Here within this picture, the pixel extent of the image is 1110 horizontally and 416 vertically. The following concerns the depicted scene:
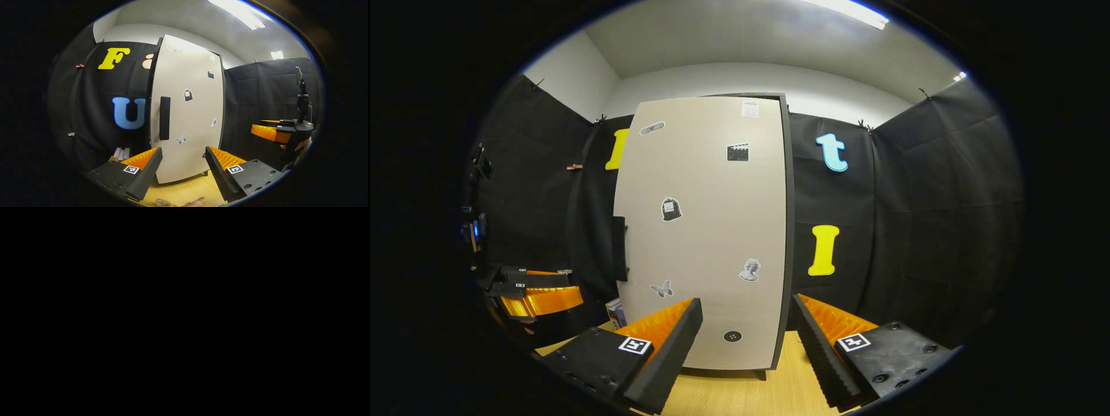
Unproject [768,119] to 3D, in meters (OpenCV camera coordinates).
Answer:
(0.058, -0.207, 0.348)

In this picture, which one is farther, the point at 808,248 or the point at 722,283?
the point at 808,248

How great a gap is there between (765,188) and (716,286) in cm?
21.0

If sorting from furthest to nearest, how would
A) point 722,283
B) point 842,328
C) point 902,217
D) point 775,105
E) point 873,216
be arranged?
point 873,216 → point 902,217 → point 775,105 → point 722,283 → point 842,328

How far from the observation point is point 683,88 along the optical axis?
3.828 ft

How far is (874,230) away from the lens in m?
0.846

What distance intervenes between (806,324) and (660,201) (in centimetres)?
30.1

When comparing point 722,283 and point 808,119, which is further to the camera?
point 808,119

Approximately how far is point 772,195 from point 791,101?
47.68 inches

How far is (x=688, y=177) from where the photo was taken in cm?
32.2

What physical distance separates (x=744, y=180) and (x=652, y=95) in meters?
1.437

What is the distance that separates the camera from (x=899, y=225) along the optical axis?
694 millimetres

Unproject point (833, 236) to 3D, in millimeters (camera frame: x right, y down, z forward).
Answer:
(460, 158, 844)

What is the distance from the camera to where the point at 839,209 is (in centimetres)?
87.5

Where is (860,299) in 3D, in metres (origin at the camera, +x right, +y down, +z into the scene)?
(0.657, 0.568, 0.769)

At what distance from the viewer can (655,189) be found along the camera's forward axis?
1.036ft

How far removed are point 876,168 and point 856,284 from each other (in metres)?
0.776

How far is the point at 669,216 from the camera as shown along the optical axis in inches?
12.25

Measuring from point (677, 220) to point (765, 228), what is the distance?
151mm

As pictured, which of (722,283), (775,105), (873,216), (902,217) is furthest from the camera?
(873,216)

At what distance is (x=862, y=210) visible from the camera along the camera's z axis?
870 millimetres

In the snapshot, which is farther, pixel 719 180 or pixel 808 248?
pixel 808 248

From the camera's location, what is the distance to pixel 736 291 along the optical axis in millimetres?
298
